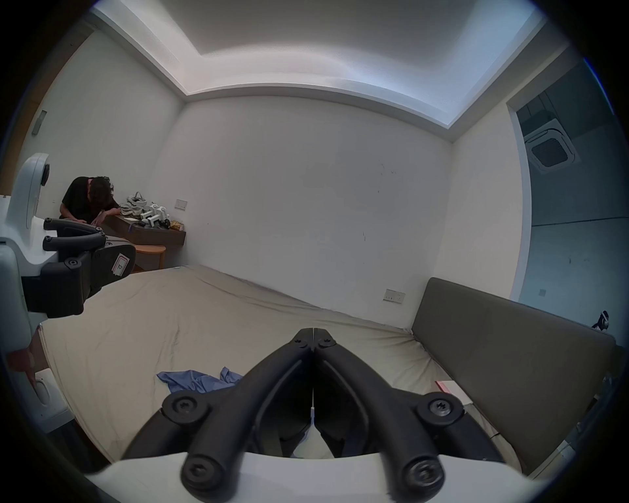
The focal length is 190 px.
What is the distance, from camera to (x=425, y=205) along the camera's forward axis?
1382mm

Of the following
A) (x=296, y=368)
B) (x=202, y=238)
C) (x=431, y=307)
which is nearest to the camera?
(x=296, y=368)

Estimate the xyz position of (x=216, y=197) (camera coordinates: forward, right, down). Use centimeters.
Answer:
(153.4, -91.4, -50.3)

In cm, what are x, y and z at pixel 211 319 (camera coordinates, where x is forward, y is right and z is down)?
(79.1, -50.9, 33.3)

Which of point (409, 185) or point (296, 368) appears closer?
point (296, 368)

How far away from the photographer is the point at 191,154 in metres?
1.555

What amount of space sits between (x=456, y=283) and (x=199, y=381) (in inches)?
58.89

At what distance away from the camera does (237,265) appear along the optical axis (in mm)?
1529

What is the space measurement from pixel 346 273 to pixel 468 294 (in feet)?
2.984

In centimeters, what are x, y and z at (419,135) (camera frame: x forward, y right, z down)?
(136.7, 100.0, -111.9)

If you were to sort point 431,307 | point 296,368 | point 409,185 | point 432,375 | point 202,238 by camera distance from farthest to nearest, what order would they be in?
point 202,238
point 409,185
point 431,307
point 432,375
point 296,368

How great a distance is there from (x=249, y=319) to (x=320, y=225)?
88.1cm

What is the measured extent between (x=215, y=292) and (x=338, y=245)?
38.30 inches

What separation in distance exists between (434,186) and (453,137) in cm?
61.7

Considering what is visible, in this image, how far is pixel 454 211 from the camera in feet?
4.108

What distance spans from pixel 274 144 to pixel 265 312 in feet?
4.588

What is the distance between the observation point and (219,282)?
1289 millimetres

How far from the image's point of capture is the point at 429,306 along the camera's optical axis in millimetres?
1214

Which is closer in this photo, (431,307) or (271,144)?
(431,307)

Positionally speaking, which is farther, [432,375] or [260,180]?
[260,180]

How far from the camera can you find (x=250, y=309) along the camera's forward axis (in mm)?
1059

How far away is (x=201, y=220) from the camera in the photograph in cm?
155.4

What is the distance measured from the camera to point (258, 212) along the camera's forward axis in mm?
1502
